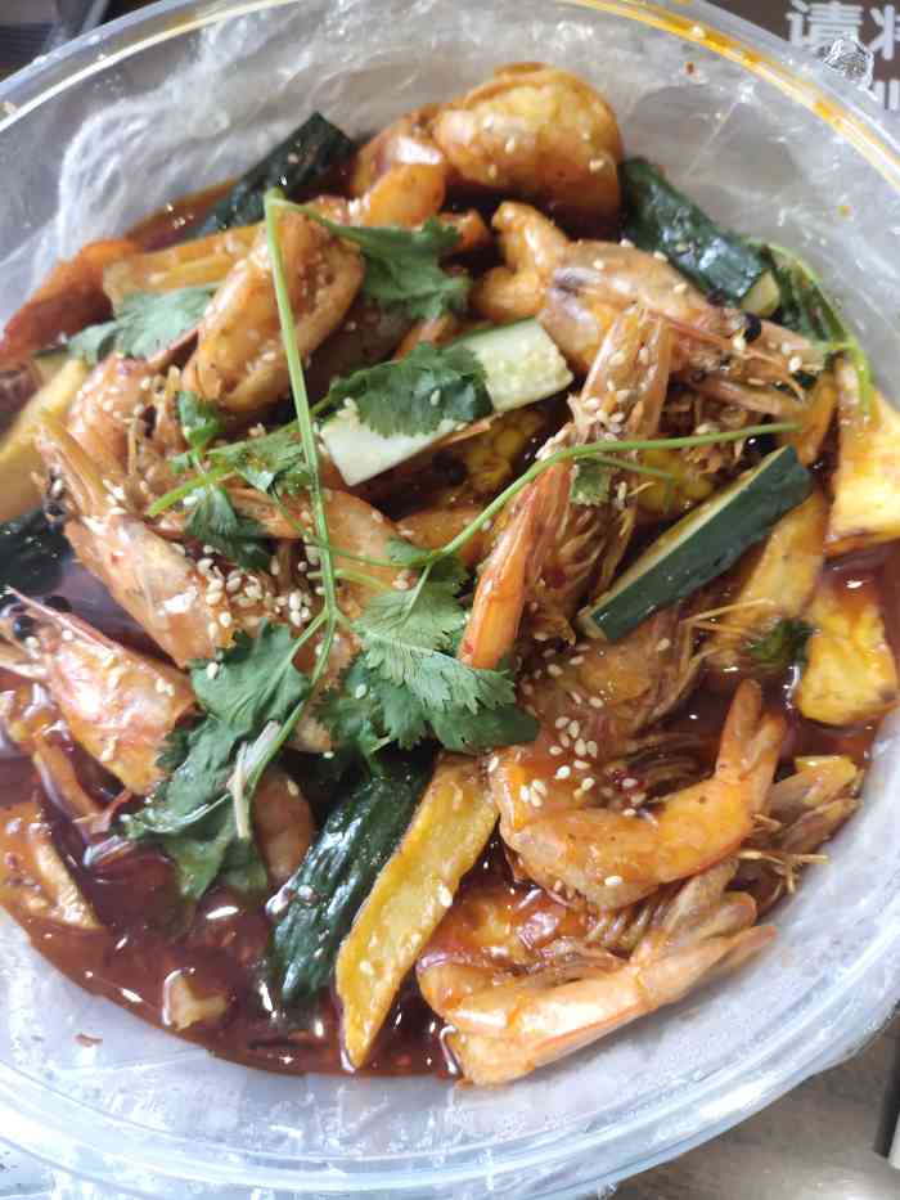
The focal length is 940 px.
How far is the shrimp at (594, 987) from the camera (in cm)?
18.5
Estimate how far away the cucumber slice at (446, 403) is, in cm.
21.5
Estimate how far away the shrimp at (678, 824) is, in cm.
19.3
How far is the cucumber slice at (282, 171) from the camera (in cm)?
26.4
